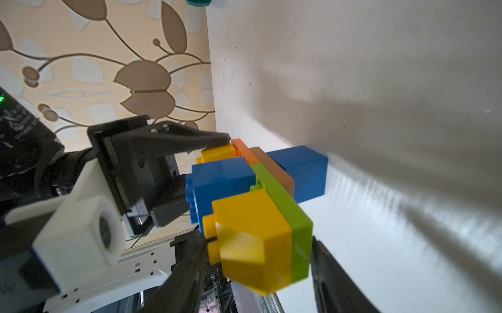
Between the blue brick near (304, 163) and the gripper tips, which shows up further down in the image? The gripper tips are further down in the image.
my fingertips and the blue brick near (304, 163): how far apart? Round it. Measured from the fingertips, the blue brick near (304, 163) is 7 centimeters away.
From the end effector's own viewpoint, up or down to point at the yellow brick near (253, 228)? To aim directly at the yellow brick near (253, 228), the end effector must shift, in its own camera frame, up.
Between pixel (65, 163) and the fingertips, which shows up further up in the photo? In the photo, pixel (65, 163) appears further up.
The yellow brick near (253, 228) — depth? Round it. In camera coordinates, the yellow brick near (253, 228) has a depth of 8 centimeters.
